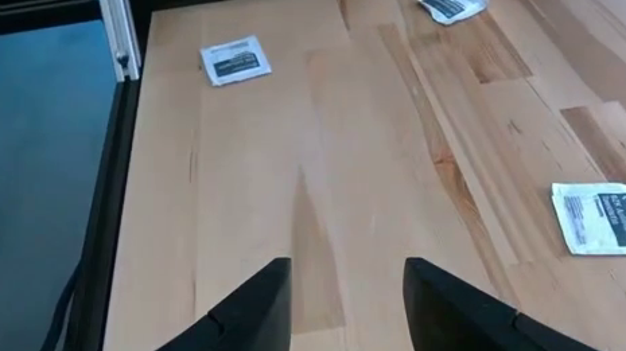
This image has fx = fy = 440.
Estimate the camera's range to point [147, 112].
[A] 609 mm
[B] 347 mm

B

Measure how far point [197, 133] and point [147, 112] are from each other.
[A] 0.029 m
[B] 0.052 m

B

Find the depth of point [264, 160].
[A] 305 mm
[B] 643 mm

A

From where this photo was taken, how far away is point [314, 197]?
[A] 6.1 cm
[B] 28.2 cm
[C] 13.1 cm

B

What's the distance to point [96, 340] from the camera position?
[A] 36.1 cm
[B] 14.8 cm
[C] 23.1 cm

C

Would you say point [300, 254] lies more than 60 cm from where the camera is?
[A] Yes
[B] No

B

